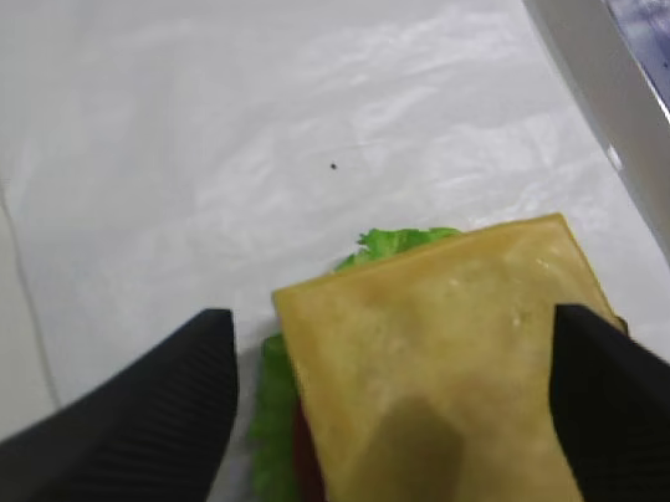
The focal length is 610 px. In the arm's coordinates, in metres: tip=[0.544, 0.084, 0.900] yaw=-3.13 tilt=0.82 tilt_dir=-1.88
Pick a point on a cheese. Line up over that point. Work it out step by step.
Cheese: at (420, 349)
Spot straight below the gripper: (360, 366)
Error right in the picture ≈ 0.015 m
Error up in the picture ≈ 0.005 m
Picture right, in the arm's axes = (cos(yaw), sin(yaw)) = (cos(-3.13), sin(-3.13)) = (-1.000, -0.012)
Picture up, in the arm's axes = (-sin(yaw), cos(yaw)) = (0.012, -1.000)
Move = error right × picture right + error up × picture up = 0.015 × (-1.000, -0.012) + 0.005 × (0.012, -1.000) = (-0.015, -0.005) m
New position = tip + move = (0.544, 0.084) + (-0.015, -0.005) = (0.529, 0.079) m
Distance to move = √((-0.015)² + (-0.005)²) = 0.016 m
Lined up already (within 0.02 m)? 0.016 < 0.02, so yes
